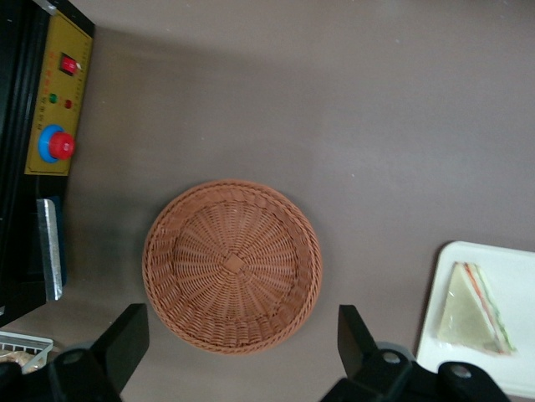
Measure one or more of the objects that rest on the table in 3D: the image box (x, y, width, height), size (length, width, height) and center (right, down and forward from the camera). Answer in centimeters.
1. round wicker basket: [143, 180, 179, 174]; [28.4, 28.0, 5.5]; [-5.9, 10.9, 55.0] cm

